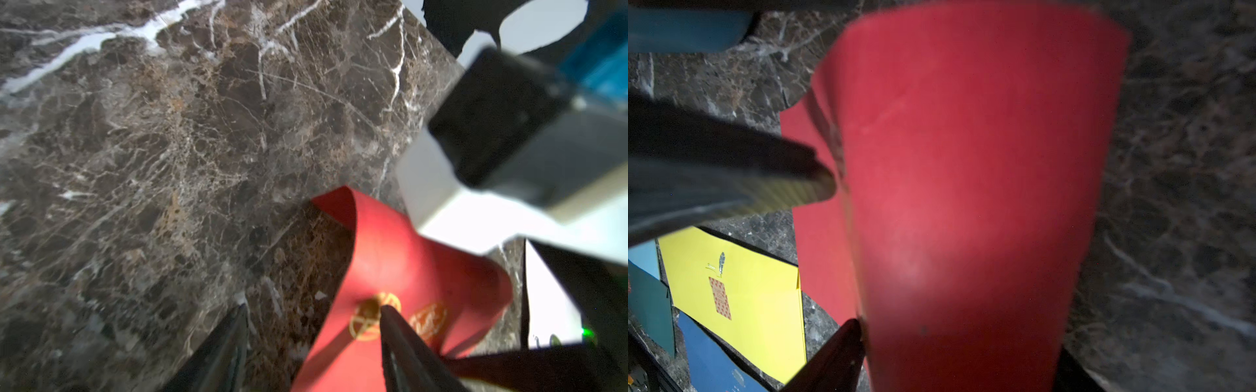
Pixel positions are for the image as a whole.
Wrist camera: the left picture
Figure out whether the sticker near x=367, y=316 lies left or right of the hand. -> Right.
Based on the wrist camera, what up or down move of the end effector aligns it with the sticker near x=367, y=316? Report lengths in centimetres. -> Down by 0.2 centimeters.
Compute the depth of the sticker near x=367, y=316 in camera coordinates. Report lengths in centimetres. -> 9.7 centimeters.
